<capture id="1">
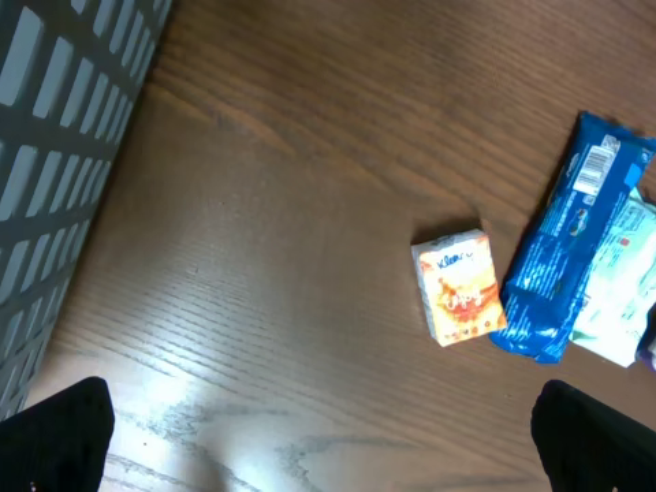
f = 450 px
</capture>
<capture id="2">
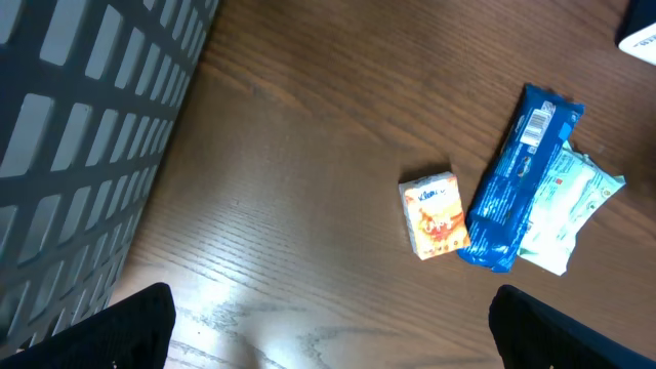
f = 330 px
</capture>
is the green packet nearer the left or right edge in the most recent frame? right
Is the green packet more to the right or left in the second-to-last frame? right
